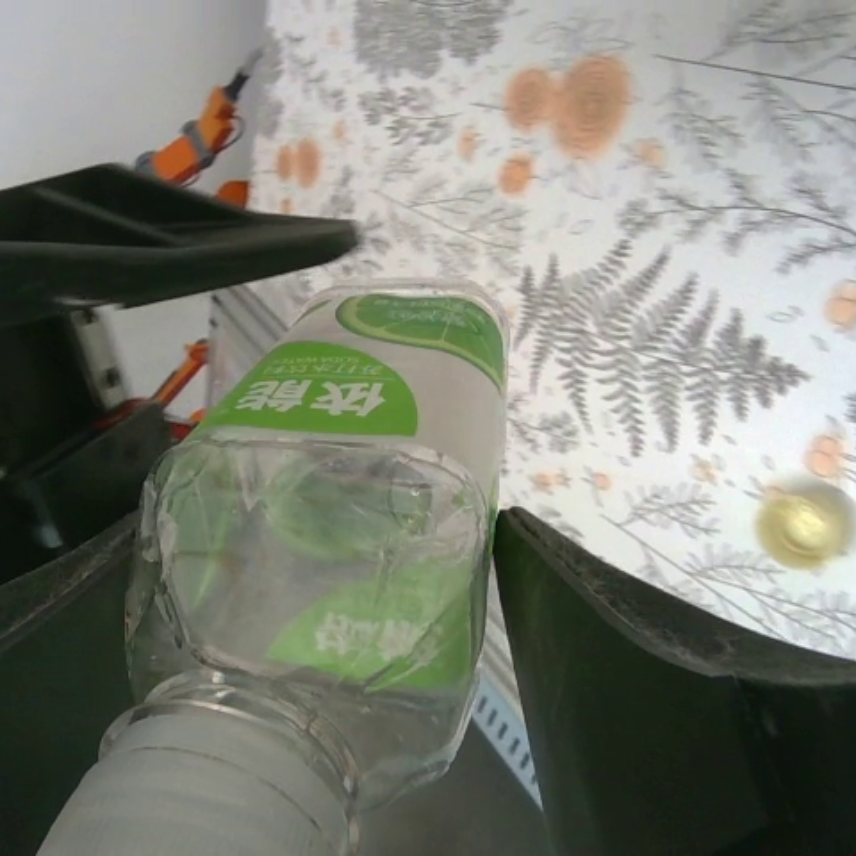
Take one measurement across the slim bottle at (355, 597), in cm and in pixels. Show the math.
True span ≈ 5.9 cm
Endpoints: (141, 536), (482, 634)
Span in the image = √((482 − 141)² + (634 − 536)²) = 355 px
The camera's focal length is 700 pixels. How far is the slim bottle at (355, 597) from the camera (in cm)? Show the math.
Depth = focal length × true span / span in the image = 700 × 5.9 / 355 = 11.6 cm
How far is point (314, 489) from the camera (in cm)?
11.2
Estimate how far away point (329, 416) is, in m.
0.122
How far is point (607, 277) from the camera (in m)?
0.347
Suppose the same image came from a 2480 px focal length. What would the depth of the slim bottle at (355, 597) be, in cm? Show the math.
Depth = focal length × true span / span in the image = 2480 × 5.9 / 355 = 41.2 cm
